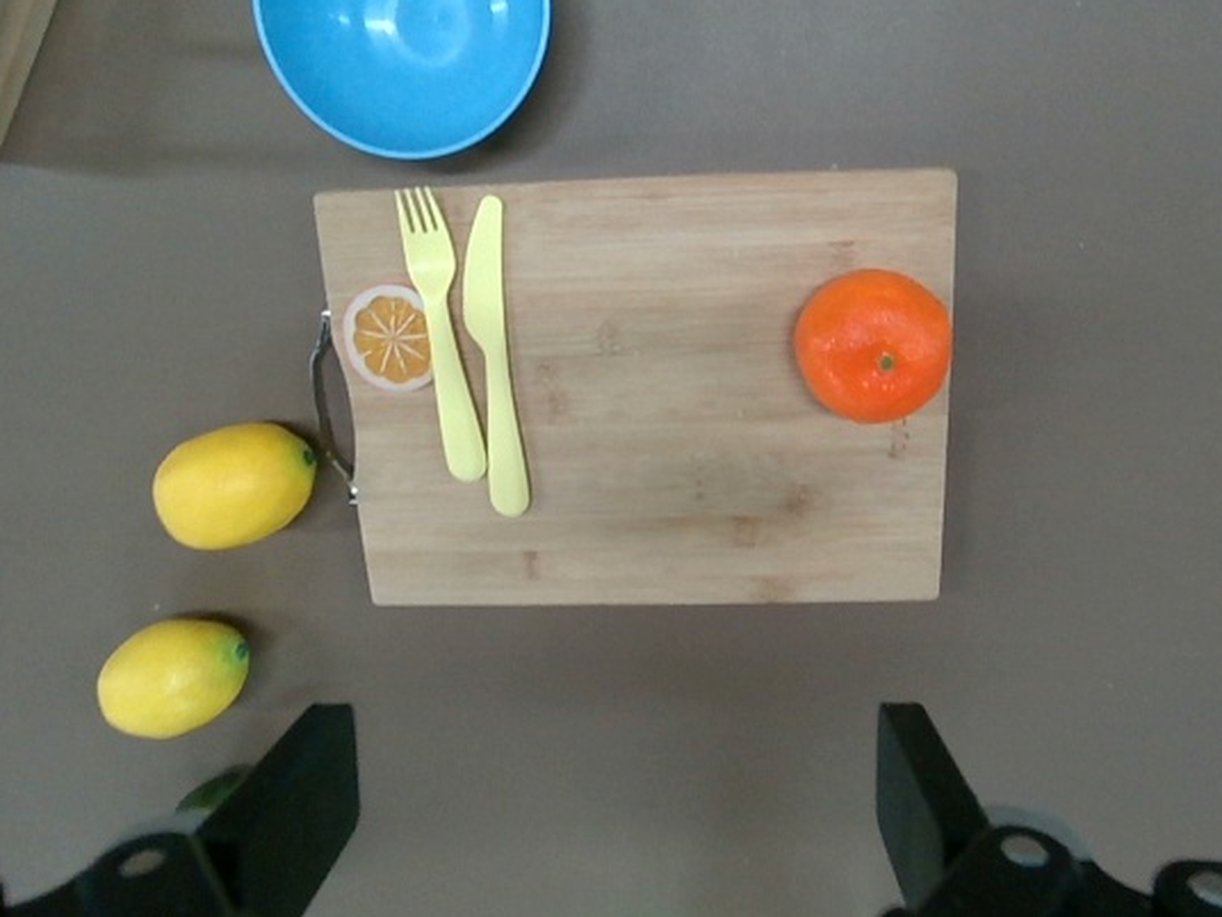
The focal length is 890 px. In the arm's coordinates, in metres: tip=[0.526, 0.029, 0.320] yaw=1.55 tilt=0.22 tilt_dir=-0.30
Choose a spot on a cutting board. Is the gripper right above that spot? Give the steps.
Cutting board: pixel (696, 480)
Where the gripper would land: (691, 331)
Offset right in the picture ≈ 0.002 m
Offset up in the picture ≈ -0.083 m
Picture right, in the arm's axes = (cos(yaw), sin(yaw)) = (cos(1.55), sin(1.55)) = (0.021, 1.000)
Picture up, in the arm's axes = (-sin(yaw), cos(yaw)) = (-1.000, 0.021)
Move = offset right * picture right + offset up * picture up = 0.002 * (0.021, 1.000) + (-0.083) * (-1.000, 0.021) = (0.083, 0.000) m
Goal = tip + move = (0.526, 0.029) + (0.083, 0.000) = (0.609, 0.029) m
Distance to move = sqrt(0.083^2 + 0.000^2) = 0.083 m
Lined up (within 0.02 m)? 0.083 >= 0.02, so no
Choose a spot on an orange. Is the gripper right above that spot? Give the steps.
Orange: pixel (874, 334)
Where the gripper would land: (691, 331)
Offset right in the picture ≈ 0.086 m
Offset up in the picture ≈ 0.011 m
Picture right, in the arm's axes = (cos(yaw), sin(yaw)) = (cos(1.55), sin(1.55)) = (0.021, 1.000)
Picture up, in the arm's axes = (-sin(yaw), cos(yaw)) = (-1.000, 0.021)
Move = offset right * picture right + offset up * picture up = 0.086 * (0.021, 1.000) + 0.011 * (-1.000, 0.021) = (-0.009, 0.086) m
Goal = tip + move = (0.526, 0.029) + (-0.009, 0.086) = (0.517, 0.115) m
Distance to move = sqrt((-0.009)^2 + 0.086^2) = 0.086 m
Lined up (within 0.02 m)? 0.086 >= 0.02, so no
